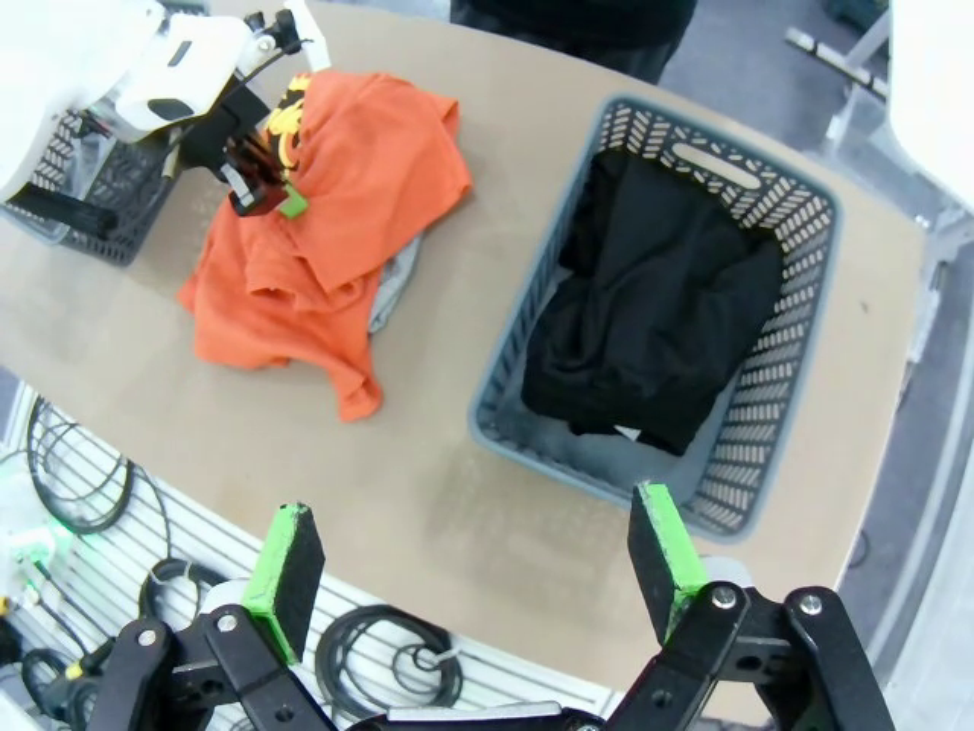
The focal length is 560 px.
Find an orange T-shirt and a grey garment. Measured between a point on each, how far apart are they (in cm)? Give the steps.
Orange T-shirt: at (279, 290), depth ≈ 48.3 cm
Grey garment: at (397, 270), depth ≈ 49.5 cm
Gap in the image plane ≈ 11.2 cm
Depth gap = 49.5 - 48.3 = 1.2 cm
Distance = sqrt(gap in the image plane^2 + depth gap^2) = sqrt(11.2^2 + 1.2^2) = 11.3 cm
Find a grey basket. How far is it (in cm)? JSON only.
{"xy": [722, 480], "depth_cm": 43.6}
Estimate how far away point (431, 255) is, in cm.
52.0
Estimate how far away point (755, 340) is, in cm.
43.6
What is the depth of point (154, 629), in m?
0.081
